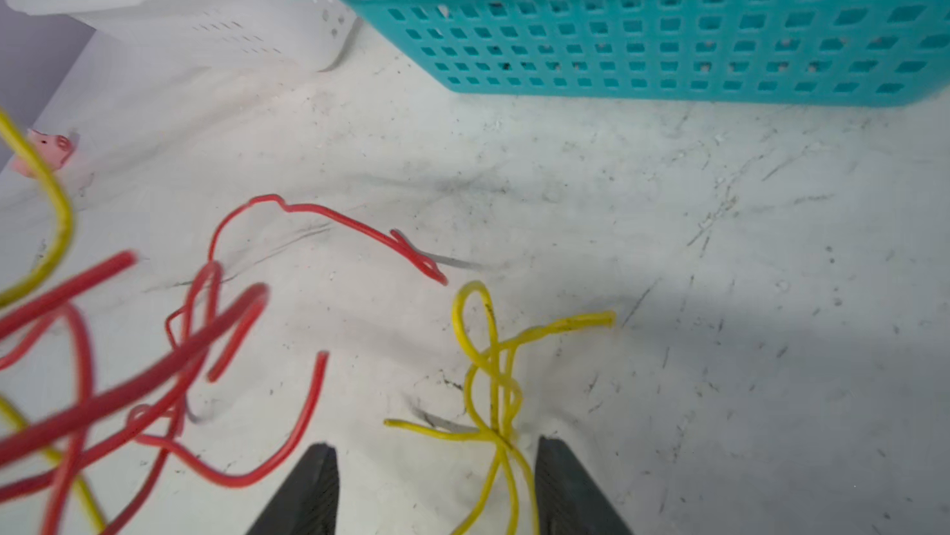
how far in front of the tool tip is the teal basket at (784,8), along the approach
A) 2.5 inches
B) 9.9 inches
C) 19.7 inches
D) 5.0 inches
A
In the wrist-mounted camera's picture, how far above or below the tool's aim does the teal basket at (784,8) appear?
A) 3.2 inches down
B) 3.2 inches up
B
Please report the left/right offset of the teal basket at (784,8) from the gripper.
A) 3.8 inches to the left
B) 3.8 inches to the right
B
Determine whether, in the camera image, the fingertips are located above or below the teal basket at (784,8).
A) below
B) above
A
